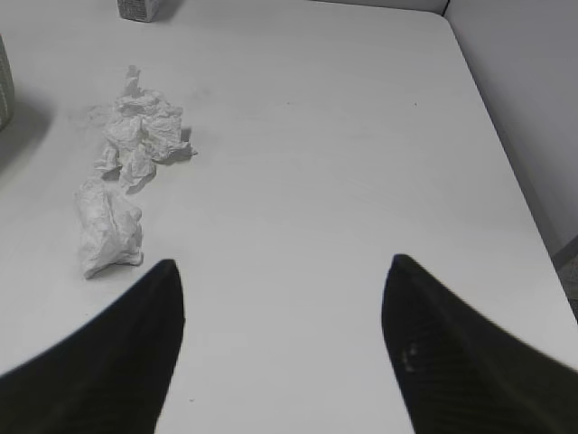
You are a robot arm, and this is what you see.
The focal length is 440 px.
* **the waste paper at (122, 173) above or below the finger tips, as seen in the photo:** above
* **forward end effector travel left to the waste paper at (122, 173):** 29cm
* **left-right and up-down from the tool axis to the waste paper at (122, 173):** left by 15cm; down by 7cm
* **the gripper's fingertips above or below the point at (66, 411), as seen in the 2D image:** above
